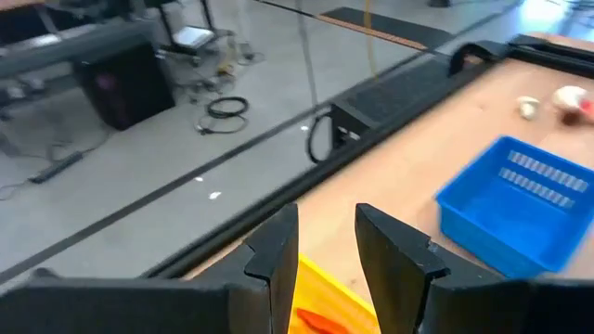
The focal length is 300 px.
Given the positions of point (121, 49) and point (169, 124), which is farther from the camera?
point (169, 124)

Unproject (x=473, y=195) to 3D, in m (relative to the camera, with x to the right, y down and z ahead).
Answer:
(0.213, 0.031, 0.366)

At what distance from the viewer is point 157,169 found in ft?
5.682

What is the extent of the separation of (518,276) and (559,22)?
11.990 ft

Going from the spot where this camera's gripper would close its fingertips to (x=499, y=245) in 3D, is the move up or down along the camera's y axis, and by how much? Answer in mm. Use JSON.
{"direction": "down", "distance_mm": 49}

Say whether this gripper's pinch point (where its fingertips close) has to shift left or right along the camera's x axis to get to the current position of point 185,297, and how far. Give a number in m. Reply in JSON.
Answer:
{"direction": "left", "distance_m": 0.023}

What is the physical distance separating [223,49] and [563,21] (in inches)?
127.11

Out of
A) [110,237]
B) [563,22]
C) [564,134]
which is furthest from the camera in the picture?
[563,22]

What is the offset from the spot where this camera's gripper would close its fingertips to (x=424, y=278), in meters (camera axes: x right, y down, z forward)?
(0.015, 0.003, -0.050)

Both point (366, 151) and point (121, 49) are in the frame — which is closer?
point (366, 151)

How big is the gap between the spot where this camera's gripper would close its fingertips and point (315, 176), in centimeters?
28.9

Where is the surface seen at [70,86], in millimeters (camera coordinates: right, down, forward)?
(-1736, -632, 2252)

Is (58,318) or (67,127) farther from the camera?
(67,127)

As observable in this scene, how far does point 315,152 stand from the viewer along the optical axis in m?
1.606

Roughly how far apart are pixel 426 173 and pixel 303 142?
4.594 ft

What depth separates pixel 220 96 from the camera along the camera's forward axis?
90.64 inches

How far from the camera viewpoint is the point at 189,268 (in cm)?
32.1

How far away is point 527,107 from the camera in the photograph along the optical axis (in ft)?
1.559

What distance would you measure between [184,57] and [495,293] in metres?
3.182

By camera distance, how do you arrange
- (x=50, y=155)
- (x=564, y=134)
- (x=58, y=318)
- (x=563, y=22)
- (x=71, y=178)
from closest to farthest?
(x=58, y=318) < (x=564, y=134) < (x=71, y=178) < (x=50, y=155) < (x=563, y=22)

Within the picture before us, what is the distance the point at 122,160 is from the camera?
1.828 m

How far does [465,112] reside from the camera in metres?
0.500

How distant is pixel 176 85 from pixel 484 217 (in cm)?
253.3

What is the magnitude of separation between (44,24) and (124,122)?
1016mm

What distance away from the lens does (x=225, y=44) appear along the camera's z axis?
9.801ft

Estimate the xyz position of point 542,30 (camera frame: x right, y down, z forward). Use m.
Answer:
(2.210, -1.274, 2.707)

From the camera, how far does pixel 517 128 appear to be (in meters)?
0.462
